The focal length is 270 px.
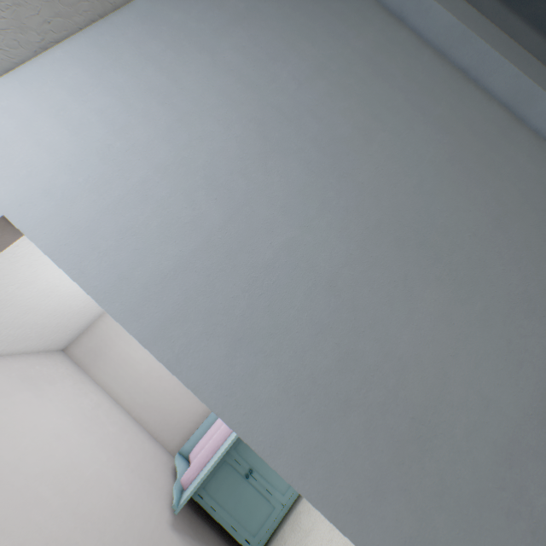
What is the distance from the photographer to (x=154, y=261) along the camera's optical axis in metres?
0.86

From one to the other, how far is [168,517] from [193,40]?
2826mm

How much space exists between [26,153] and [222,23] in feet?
2.90

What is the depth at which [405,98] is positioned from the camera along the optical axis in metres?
1.15

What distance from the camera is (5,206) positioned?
0.83 metres

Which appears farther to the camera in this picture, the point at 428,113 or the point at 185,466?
the point at 185,466

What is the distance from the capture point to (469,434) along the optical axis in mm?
881

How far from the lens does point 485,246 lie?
1049 millimetres

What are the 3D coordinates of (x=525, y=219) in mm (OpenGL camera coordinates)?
(1020, 216, -1104)

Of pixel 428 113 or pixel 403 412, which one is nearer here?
pixel 403 412

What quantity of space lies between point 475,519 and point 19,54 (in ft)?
6.82

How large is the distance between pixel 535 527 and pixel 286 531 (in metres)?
1.94

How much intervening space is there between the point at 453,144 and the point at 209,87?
101 centimetres

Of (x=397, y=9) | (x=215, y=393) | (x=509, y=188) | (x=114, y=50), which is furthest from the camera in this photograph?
(x=397, y=9)

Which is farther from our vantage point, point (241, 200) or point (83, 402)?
point (83, 402)

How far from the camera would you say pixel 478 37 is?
1120 mm

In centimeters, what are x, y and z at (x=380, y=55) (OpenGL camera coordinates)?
(47, 95, -119)

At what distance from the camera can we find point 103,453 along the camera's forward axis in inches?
78.0

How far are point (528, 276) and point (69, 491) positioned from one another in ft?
8.17

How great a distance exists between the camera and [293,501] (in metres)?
2.26

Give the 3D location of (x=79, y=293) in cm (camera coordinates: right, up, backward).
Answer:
(-159, -17, -224)

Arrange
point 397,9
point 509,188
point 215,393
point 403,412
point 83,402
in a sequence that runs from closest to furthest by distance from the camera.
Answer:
point 215,393 < point 403,412 < point 509,188 < point 397,9 < point 83,402

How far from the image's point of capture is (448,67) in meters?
1.23
